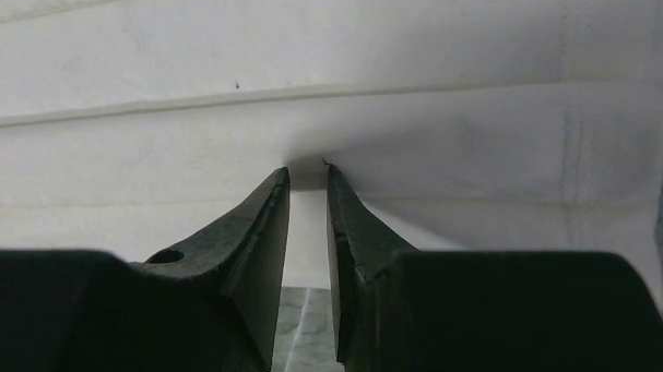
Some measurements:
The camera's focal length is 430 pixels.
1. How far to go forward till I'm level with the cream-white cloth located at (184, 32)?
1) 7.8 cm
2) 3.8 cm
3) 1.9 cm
2
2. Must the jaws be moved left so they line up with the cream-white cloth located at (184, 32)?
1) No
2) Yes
2
